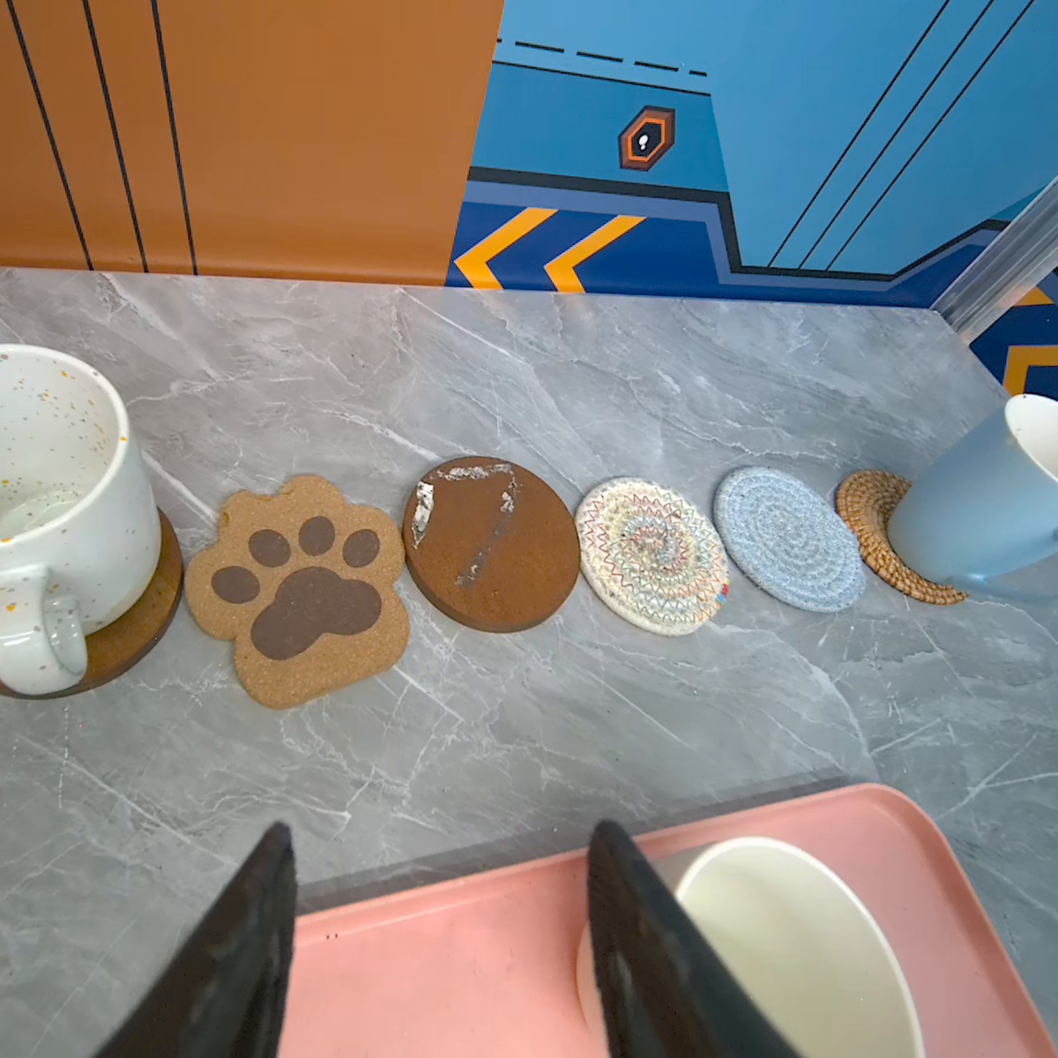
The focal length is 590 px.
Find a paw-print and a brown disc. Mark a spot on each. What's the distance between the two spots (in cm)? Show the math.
Paw-print: at (292, 585), depth: about 31.7 cm
Brown disc: at (486, 523), depth: about 35.8 cm
Offset across the image: about 11.1 cm
Depth offset = 35.8 - 31.7 = 4.1 cm
Distance = sqrt(offset across the image^2 + depth offset^2) = sqrt(11.1^2 + 4.1^2) = 11.8 cm
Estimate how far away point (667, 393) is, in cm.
47.4
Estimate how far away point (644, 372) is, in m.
0.48
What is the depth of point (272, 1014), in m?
0.08
